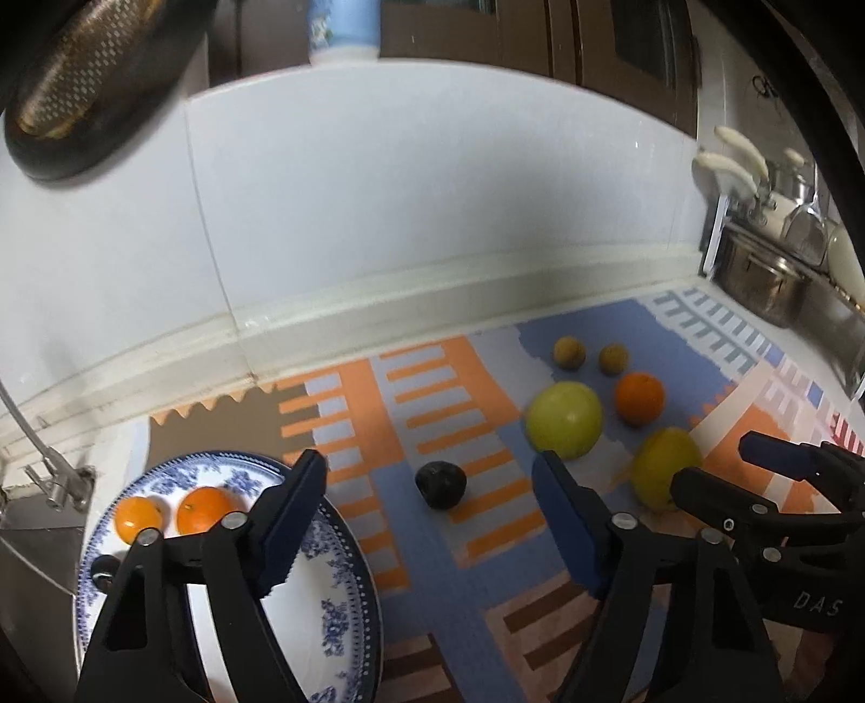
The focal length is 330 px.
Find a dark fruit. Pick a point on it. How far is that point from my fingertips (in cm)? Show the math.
Where the fingertips would meet: pixel (427, 453), depth ≈ 13.1 cm
Dark fruit: pixel (441, 484), depth ≈ 16.3 cm
Forward = object depth - fingertip depth = 16.3 - 13.1 = 3.2 cm
Right of the fingertips ≈ 0.7 cm
Down from the fingertips ≈ 2.6 cm
Distance = √(forward² + right² + down²) = √(3.2² + 0.7² + 2.6²) = 4.2 cm
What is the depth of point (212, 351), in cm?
23.8
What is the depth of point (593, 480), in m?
0.177
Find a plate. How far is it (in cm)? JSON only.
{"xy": [346, 594], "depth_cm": 12.3}
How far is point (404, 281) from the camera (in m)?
0.285
